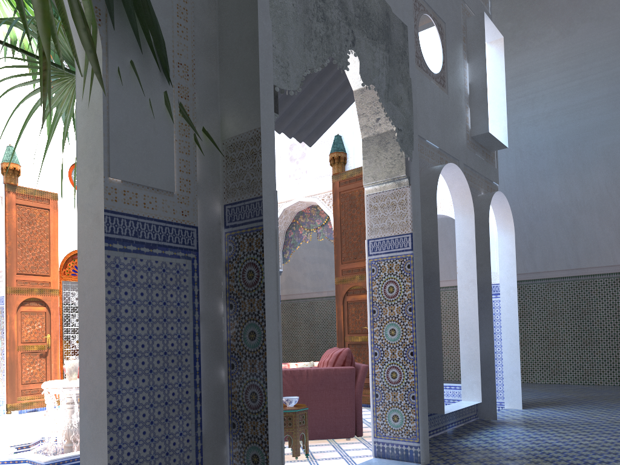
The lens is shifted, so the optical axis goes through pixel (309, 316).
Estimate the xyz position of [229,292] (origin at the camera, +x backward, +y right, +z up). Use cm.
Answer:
(-207, -31, 9)

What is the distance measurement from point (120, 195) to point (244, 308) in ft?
1.95

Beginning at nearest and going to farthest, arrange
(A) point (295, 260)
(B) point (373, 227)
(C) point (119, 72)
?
(C) point (119, 72), (B) point (373, 227), (A) point (295, 260)

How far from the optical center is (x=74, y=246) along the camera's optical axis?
21.1 ft

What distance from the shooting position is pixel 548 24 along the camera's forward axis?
6.71m

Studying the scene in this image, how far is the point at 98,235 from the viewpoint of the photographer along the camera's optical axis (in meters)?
1.54

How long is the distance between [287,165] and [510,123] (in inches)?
121

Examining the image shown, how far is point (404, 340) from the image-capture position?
280 centimetres

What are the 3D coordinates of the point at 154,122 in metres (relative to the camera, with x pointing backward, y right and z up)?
(-1.84, -0.54, 0.67)

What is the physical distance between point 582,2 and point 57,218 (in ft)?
22.4

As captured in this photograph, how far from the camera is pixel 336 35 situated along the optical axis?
227 cm

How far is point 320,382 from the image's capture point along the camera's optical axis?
3792 millimetres

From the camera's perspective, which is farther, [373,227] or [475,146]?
[475,146]

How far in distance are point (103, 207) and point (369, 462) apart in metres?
1.90

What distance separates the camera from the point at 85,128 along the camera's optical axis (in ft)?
5.22

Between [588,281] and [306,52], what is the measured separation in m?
5.50

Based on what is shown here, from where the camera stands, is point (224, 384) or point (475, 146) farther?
point (475, 146)

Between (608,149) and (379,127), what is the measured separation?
475 cm

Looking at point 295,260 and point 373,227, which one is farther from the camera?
point 295,260

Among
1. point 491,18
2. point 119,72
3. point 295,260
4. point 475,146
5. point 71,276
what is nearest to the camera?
point 119,72

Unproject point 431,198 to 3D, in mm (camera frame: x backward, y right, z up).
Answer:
(-3374, 772, 747)

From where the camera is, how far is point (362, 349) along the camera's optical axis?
5.54 metres

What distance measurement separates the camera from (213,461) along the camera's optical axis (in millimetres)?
2013
